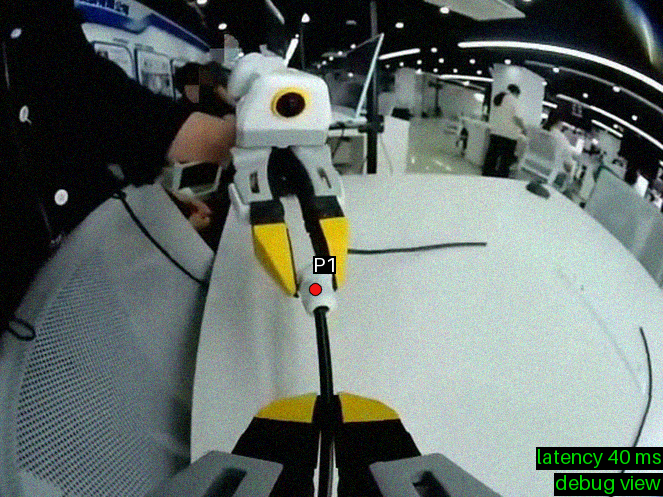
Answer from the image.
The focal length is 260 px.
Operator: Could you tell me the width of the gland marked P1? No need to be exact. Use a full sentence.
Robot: The real width of the gland marked P1 is roughly 2 centimetres.
